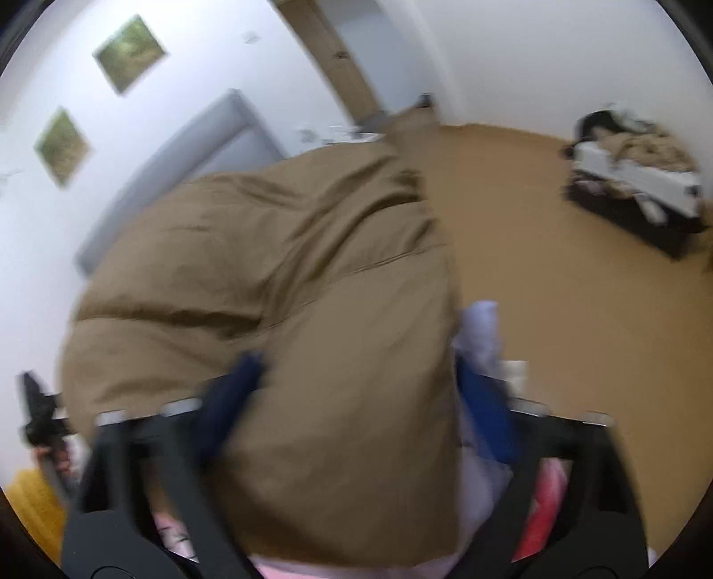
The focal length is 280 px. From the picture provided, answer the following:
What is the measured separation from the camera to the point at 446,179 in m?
1.440

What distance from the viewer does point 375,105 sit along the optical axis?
2.455m

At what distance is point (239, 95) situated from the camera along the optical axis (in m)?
1.157

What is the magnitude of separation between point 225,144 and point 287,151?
35.8 centimetres

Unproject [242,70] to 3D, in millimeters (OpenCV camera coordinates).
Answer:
(-648, -1205, 1119)

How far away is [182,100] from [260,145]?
600mm

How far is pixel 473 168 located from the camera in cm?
137.6

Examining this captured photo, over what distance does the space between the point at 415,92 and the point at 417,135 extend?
0.776m

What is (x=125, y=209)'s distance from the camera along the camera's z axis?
47.02 inches

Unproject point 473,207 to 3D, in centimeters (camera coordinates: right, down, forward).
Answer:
(56.4, -35.4, 119.2)

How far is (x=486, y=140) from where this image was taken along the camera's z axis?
1.487 metres

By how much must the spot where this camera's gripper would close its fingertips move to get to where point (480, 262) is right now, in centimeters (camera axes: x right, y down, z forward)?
(48.7, -11.3, 86.6)

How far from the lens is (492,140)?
1461 millimetres

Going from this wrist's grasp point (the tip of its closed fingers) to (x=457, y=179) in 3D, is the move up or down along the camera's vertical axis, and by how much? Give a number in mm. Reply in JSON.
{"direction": "up", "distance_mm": 612}

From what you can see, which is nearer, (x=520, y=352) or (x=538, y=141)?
(x=520, y=352)

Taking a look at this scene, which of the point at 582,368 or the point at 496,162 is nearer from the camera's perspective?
the point at 582,368

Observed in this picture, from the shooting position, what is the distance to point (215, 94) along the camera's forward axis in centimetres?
114.0

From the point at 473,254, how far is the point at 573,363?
58.8 cm

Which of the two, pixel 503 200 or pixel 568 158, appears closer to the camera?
pixel 568 158

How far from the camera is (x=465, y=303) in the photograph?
0.931 m

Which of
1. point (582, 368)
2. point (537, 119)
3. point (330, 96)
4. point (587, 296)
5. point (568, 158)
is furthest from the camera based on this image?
point (330, 96)

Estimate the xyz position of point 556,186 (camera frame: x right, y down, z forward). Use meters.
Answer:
(0.951, -0.450, 0.982)

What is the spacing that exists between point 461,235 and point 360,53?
220.7 cm

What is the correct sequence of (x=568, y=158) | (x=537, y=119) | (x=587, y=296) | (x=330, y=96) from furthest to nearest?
(x=330, y=96) → (x=537, y=119) → (x=568, y=158) → (x=587, y=296)

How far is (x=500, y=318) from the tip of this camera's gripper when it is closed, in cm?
84.5

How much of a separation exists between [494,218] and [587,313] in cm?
60.3

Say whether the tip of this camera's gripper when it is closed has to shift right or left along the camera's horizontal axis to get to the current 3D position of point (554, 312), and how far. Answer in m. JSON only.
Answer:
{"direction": "right", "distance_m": 0.641}
